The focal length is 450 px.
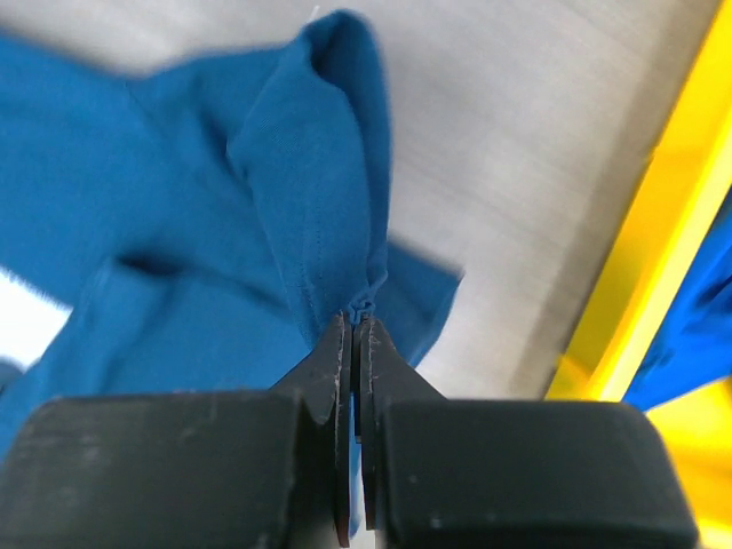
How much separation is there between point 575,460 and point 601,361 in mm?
215

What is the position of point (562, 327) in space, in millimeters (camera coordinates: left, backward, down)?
(-118, -270, 32)

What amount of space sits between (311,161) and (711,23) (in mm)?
228

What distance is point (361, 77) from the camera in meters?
0.202

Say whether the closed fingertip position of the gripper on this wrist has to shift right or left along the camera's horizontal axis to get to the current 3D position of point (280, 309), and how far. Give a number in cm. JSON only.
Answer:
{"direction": "left", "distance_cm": 4.6}

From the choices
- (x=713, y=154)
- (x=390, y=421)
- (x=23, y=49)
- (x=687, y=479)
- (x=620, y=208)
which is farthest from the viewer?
(x=687, y=479)

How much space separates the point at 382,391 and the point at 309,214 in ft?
0.305

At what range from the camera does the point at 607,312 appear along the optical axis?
0.240 metres

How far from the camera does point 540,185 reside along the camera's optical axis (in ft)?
0.815

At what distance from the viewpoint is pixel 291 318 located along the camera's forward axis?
252 millimetres

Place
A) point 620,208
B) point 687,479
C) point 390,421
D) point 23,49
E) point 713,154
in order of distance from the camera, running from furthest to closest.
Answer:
point 687,479
point 620,208
point 23,49
point 713,154
point 390,421

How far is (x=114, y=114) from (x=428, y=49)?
16.1cm

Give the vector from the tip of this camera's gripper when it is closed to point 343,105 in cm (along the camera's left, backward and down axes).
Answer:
(0.7, -3.2, -8.6)

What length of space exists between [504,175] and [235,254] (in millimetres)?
154

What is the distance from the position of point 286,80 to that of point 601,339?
0.666ft

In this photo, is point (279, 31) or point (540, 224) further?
point (540, 224)

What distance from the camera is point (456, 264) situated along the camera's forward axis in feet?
0.840

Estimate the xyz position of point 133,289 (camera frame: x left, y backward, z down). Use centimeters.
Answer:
(12.2, -23.2, 0.8)

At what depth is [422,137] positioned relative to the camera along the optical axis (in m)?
0.238

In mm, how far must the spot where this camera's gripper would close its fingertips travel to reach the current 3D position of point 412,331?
111

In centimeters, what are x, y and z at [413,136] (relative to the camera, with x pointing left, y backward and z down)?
(-2.4, -23.7, -7.3)

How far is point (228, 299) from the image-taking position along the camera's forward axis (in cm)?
24.8

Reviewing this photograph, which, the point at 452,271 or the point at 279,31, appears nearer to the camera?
the point at 279,31

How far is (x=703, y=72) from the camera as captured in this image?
0.224 meters

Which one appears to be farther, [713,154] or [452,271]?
[452,271]

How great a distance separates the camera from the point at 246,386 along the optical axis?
0.848 ft

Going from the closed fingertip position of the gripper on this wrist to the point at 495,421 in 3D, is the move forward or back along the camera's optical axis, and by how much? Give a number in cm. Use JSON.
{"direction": "back", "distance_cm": 11.6}
